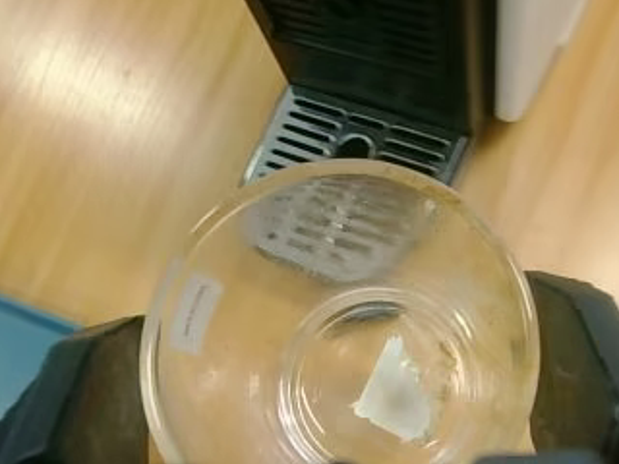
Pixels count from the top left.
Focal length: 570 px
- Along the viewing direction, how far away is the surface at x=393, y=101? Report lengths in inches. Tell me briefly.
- Close to 9.4 in.
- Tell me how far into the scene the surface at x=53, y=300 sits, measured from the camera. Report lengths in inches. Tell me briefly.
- Looks like 11.7 in.
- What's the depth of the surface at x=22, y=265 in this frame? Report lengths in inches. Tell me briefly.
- Maybe 12.2 in.
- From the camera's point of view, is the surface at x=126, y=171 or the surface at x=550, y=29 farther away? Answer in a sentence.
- The surface at x=126, y=171 is more distant.
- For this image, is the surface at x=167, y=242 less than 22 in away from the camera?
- yes
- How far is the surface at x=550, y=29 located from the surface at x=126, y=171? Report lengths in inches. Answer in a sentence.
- It's about 8.1 in.
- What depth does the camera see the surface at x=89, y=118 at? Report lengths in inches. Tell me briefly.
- Maybe 13.0 in.
